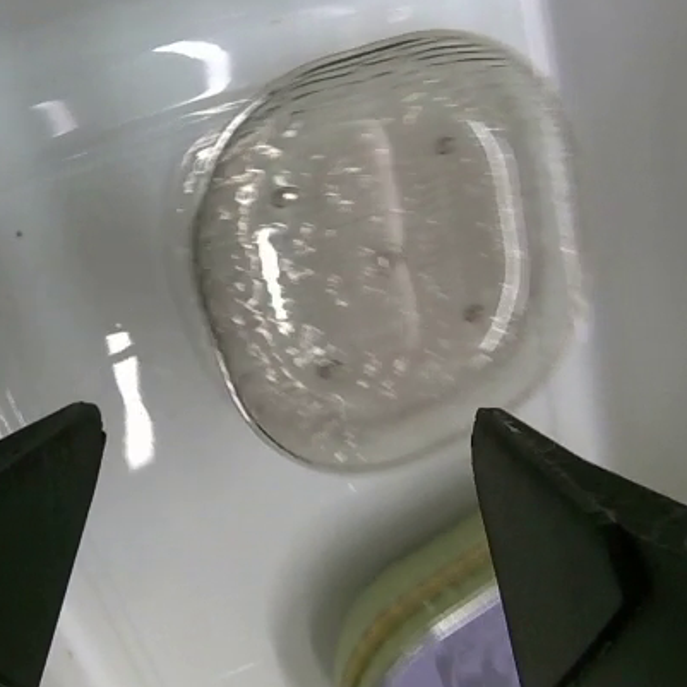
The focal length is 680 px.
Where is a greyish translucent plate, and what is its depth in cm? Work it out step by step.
Pixel: (381, 245)
Edge pixels: (333, 56), (447, 444)
Apparent size = sqrt((447 - 333)^2 + (444 - 56)^2) = 404 px
Actual size: about 15.9 cm
Distance from the camera = focal length * actual size / apparent size = 680 * 15.9 / 404 = 26.8 cm
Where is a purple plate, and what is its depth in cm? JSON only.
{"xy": [458, 682], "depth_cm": 29.5}
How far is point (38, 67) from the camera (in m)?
0.197
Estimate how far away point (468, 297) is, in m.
0.267
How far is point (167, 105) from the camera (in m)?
0.211
